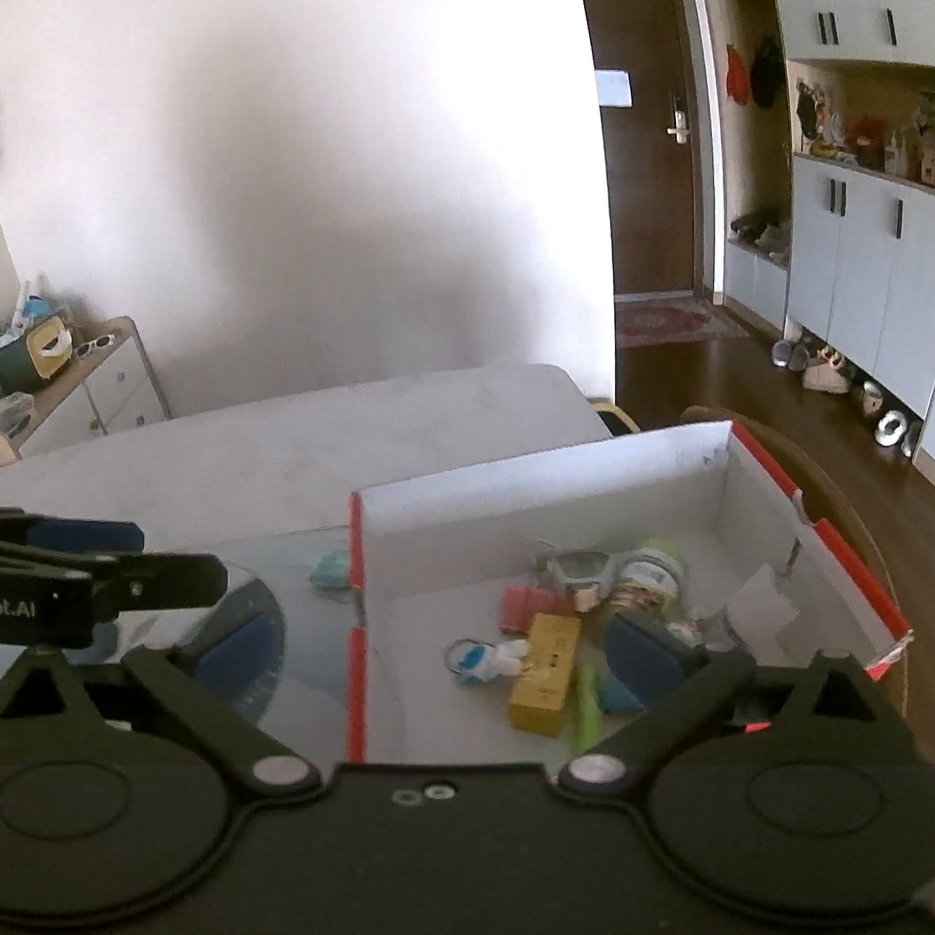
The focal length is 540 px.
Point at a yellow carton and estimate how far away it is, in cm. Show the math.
Position in the image: (545, 672)
Edges: (522, 667), (573, 676)
Apparent span = √((573 - 522)² + (676 - 667)²) = 52 px
Physical span ≈ 3.1 cm
Distance = focal length × physical span / apparent span = 540 × 3.1 / 52 = 32.2 cm
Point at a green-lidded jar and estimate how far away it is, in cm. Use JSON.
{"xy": [651, 575], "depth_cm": 33.2}
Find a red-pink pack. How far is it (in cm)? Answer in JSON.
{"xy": [528, 608], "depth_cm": 36.2}
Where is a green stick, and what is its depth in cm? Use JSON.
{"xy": [586, 708], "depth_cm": 29.5}
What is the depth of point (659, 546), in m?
0.352
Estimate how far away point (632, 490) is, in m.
0.379
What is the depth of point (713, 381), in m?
2.044
